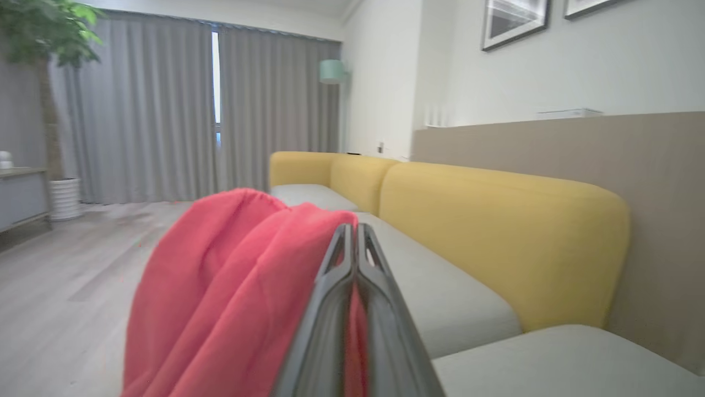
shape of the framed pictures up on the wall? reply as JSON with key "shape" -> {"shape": "rectangular"}
how far between the spot at pixel x=540, y=37 and the yellow backrest at x=495, y=231
Reply in plain English. -> Approximately 1.12 meters.
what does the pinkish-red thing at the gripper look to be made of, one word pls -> Fabric
Which is farther from the spot the photo was taken from, the spot at pixel x=623, y=344 or the yellow backrest at x=495, y=231? Reply in plain English. -> The yellow backrest at x=495, y=231 is the farther one.
what depth is the spot at pixel x=368, y=36 at
Reply in plain English. -> Depth: 2.59 meters.
When you look at this photo, can you tell me which of the two, the spot at pixel x=356, y=97 or the spot at pixel x=540, y=37, is positioned farther away from the camera that took it? Reply in plain English. -> the spot at pixel x=356, y=97
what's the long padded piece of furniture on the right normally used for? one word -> Sitting
